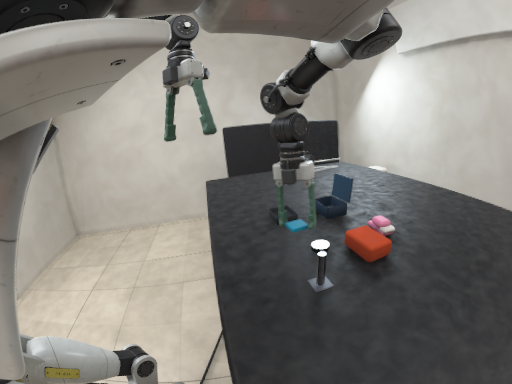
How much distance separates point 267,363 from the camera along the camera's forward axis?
291 mm

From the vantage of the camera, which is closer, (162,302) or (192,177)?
(162,302)

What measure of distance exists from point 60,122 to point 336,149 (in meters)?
3.77

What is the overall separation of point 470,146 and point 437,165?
429 millimetres

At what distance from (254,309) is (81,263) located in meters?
2.49

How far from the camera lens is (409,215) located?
746 millimetres

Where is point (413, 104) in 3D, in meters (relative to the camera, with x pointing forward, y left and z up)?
(1.714, -1.610, 0.895)

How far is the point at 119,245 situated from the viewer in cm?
227.1

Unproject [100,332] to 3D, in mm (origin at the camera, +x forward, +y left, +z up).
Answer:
(1003, 1053, -951)

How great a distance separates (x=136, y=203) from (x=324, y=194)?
8.475 feet

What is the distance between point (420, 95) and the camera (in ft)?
5.22

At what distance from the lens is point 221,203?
3.830 ft

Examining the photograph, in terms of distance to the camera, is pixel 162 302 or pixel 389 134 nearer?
pixel 162 302

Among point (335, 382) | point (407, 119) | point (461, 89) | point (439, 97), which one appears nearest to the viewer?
point (335, 382)

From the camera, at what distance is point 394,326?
308 mm

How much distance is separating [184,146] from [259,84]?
1.31m

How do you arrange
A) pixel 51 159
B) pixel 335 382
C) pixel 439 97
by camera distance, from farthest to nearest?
pixel 51 159 > pixel 439 97 > pixel 335 382

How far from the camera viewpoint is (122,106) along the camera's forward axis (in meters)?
2.37

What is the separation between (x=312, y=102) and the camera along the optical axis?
2.97 m

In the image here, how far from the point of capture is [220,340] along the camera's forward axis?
3.433 feet

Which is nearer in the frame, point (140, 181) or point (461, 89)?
point (461, 89)

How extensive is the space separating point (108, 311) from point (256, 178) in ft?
5.14

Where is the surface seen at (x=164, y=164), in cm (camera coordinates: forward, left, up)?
(271.0, 120.8, 36.3)
